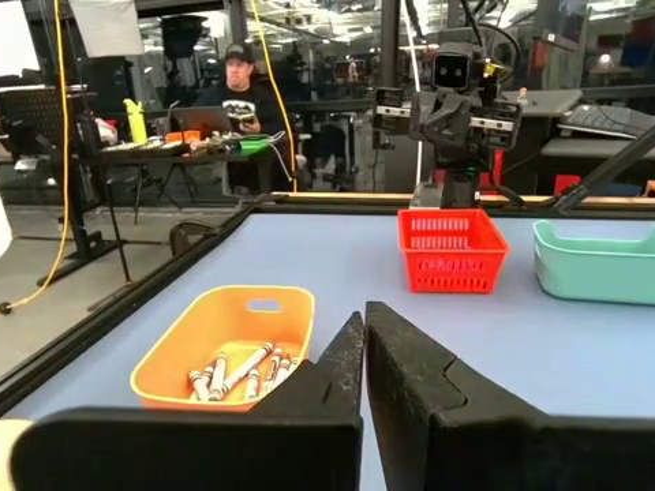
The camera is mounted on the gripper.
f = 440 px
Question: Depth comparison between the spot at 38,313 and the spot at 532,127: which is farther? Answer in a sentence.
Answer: The spot at 38,313 is further.

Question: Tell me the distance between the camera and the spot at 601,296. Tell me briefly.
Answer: Depth: 45.8 cm.

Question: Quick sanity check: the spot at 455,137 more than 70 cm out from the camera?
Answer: no

